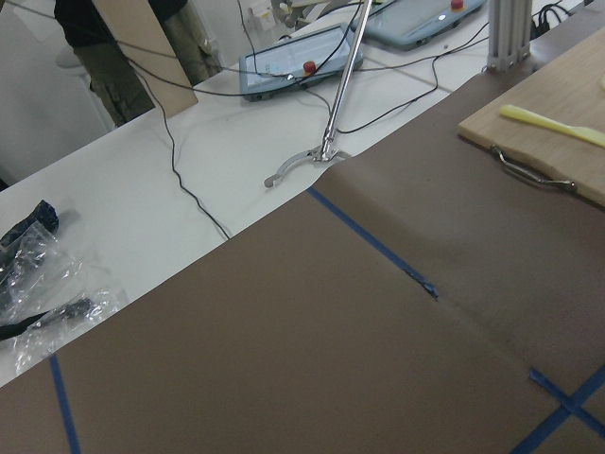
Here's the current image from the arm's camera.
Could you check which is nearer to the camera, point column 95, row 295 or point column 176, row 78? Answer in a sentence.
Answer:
It looks like point column 95, row 295 is nearer.
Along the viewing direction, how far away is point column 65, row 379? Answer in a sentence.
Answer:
The depth is 518 mm.
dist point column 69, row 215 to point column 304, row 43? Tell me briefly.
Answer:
About 688 mm, straight-line.
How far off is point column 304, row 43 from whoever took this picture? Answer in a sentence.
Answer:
I'd say 1108 mm.
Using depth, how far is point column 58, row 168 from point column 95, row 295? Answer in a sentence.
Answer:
My estimate is 490 mm.
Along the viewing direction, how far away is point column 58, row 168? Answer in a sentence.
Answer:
Its depth is about 1069 mm.
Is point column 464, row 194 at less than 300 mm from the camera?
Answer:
No.
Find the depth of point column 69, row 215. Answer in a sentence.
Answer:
I'd estimate 924 mm.
